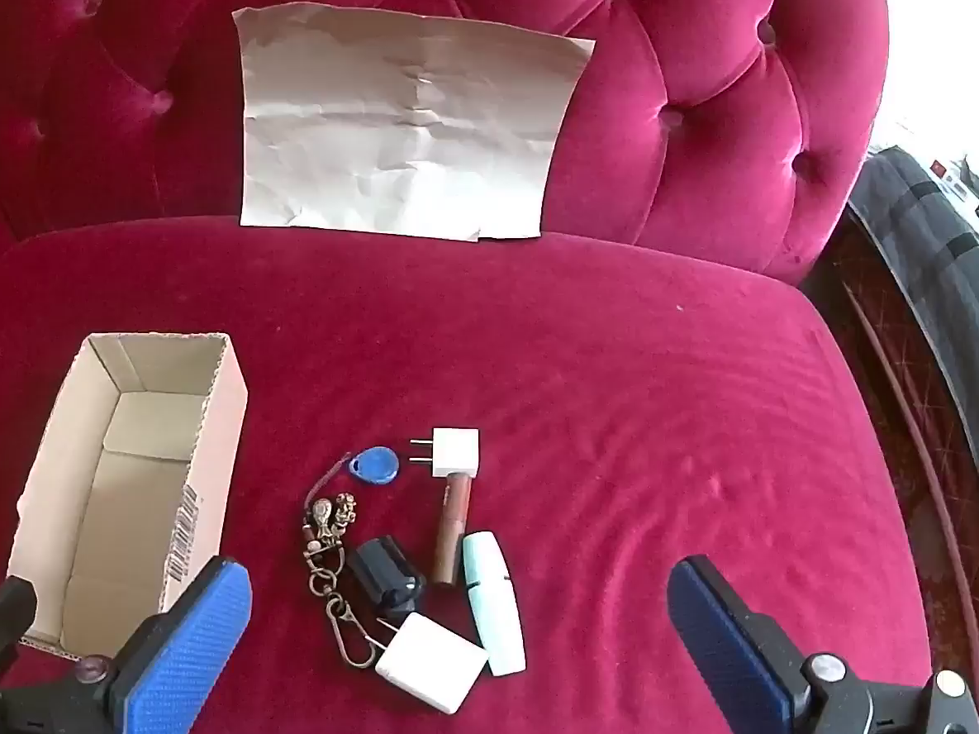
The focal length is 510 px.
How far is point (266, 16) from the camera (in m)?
0.302
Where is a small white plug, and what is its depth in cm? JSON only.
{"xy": [453, 452], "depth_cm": 32.5}
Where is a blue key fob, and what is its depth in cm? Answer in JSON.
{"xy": [375, 464], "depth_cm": 33.7}
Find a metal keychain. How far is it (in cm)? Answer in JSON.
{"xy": [328, 543], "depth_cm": 30.4}
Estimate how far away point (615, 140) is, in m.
0.441
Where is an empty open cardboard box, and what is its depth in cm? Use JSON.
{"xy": [208, 469], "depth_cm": 26.7}
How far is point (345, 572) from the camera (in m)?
0.300
